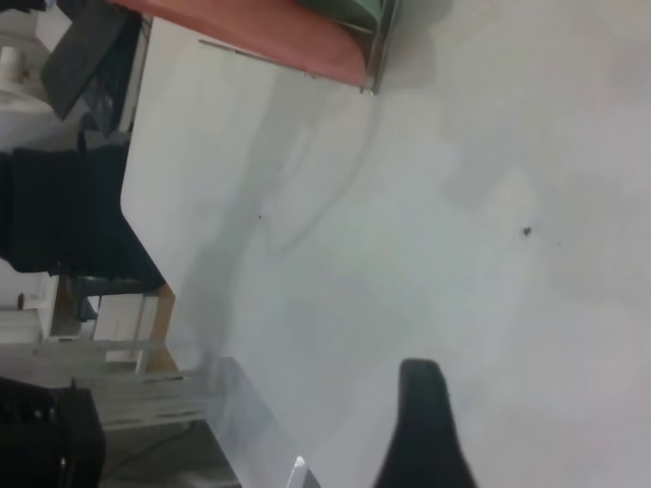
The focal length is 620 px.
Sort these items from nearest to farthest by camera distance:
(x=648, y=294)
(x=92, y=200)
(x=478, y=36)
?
(x=648, y=294), (x=478, y=36), (x=92, y=200)

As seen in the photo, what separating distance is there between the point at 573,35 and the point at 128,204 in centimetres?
69.9

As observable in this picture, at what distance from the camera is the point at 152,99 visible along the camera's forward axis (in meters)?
0.82

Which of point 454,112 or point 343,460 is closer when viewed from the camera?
point 454,112

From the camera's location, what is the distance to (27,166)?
91.37 inches

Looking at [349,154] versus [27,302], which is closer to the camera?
[349,154]

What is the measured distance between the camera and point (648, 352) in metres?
0.26

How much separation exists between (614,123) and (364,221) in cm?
18.2

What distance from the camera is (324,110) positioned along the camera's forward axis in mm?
475

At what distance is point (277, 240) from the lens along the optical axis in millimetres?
526

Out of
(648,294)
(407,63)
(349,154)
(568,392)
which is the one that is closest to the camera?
(648,294)

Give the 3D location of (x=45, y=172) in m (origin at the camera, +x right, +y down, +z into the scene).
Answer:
(-1.027, -0.287, 2.335)

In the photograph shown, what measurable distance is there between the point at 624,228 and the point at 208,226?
1.476ft

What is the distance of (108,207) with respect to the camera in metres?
2.39

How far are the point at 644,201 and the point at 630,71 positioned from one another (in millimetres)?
59

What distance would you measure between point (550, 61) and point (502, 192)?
0.07 m

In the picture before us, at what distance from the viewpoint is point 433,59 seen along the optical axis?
0.38 meters

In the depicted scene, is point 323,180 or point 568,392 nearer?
point 568,392

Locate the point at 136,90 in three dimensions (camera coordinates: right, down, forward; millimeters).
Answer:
(-391, -338, 1331)

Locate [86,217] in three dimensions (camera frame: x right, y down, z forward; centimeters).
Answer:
(-89.1, -12.2, 238.1)

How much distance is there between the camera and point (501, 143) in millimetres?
332

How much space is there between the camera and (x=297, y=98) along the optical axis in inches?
20.12

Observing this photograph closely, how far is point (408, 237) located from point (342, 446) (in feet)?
0.52
